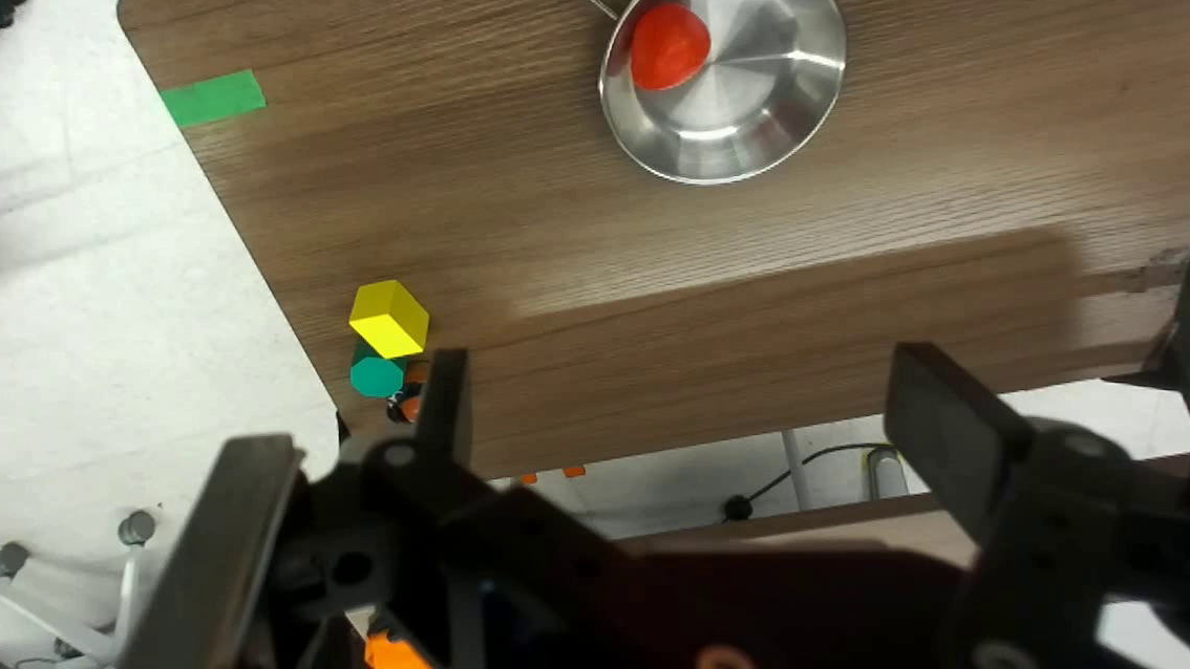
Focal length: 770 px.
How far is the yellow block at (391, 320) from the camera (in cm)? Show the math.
Actual size ~ 6.2 cm
Edges: (358, 288), (421, 350)
Apparent size = sqrt((421 - 358)**2 + (350 - 288)**2) = 88 px
Depth = focal length * actual size / apparent size = 770 * 6.2 / 88 = 54.2 cm
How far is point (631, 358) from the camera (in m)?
0.576
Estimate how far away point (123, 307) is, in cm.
136.7
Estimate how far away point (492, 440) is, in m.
0.629
